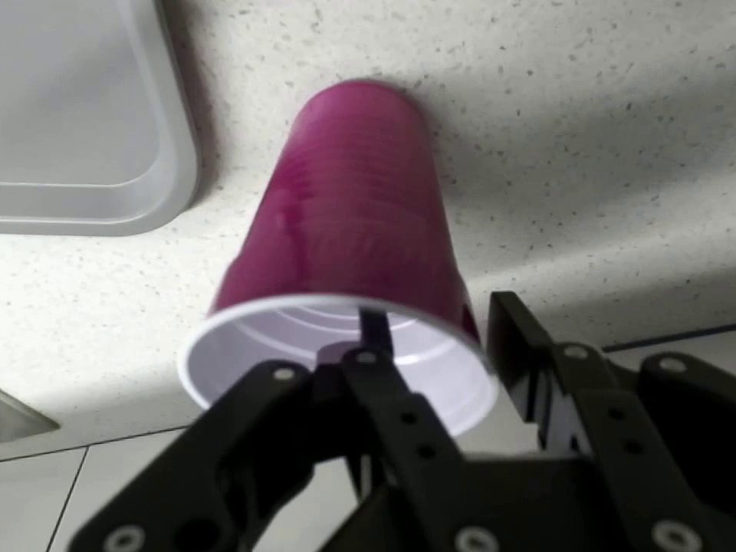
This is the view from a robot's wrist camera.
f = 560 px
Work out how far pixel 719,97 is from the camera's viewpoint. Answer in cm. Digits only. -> 22.1
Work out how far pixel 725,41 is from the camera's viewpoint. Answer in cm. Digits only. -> 20.5
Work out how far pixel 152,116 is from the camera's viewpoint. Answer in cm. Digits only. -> 23.2
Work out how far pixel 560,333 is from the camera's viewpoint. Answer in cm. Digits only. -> 34.0
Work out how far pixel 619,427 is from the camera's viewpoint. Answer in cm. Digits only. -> 9.4
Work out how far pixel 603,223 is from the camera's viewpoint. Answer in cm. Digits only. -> 27.3
